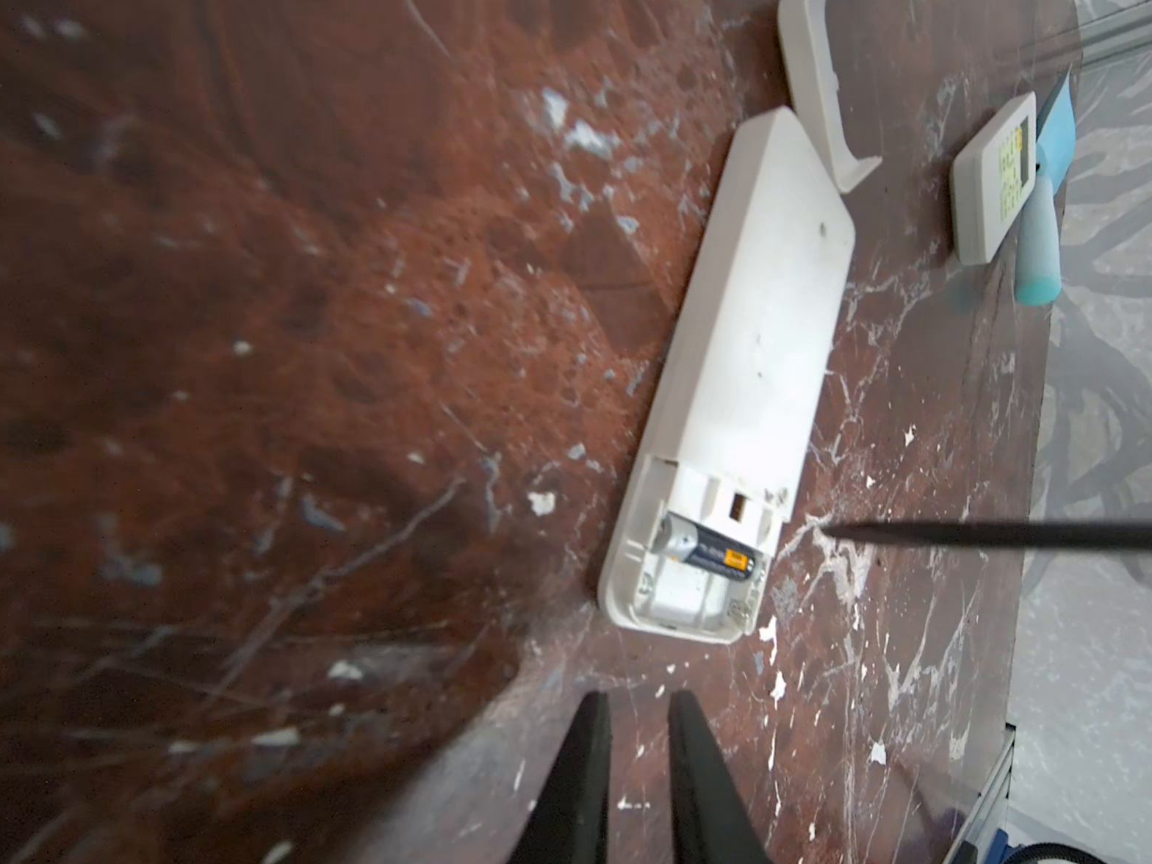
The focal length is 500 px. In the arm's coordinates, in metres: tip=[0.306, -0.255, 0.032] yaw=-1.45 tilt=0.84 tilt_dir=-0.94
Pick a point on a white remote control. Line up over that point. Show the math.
White remote control: at (754, 344)
Where the gripper would land: (562, 675)
Gap right in the image ≈ 0.044 m
Gap up in the image ≈ 0.069 m
Image right, in the arm's axes = (cos(yaw), sin(yaw)) = (cos(-1.45), sin(-1.45)) = (0.121, -0.993)
Image up, in the arm's axes = (-sin(yaw), cos(yaw)) = (0.993, 0.121)
Move = gap right * image right + gap up * image up = 0.044 * (0.121, -0.993) + 0.069 * (0.993, 0.121) = (0.074, -0.035) m
New position = tip + move = (0.306, -0.255) + (0.074, -0.035) = (0.380, -0.290) m
Length of the move = sqrt(0.074^2 + (-0.035)^2) = 0.082 m
Lined up before moving (within 0.02 m)? 0.082 >= 0.02, so no
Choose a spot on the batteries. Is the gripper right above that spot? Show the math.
Batteries: at (708, 552)
Where the gripper would land: (562, 675)
Gap right in the image ≈ 0.032 m
Gap up in the image ≈ 0.022 m
Image right, in the arm's axes = (cos(yaw), sin(yaw)) = (cos(-1.45), sin(-1.45)) = (0.121, -0.993)
Image up, in the arm's axes = (-sin(yaw), cos(yaw)) = (0.993, 0.121)
Move = gap right * image right + gap up * image up = 0.032 * (0.121, -0.993) + 0.022 * (0.993, 0.121) = (0.026, -0.029) m
New position = tip + move = (0.306, -0.255) + (0.026, -0.029) = (0.332, -0.284) m
Length of the move = sqrt(0.026^2 + (-0.029)^2) = 0.039 m
Lined up (within 0.02 m)? 0.039 >= 0.02, so no
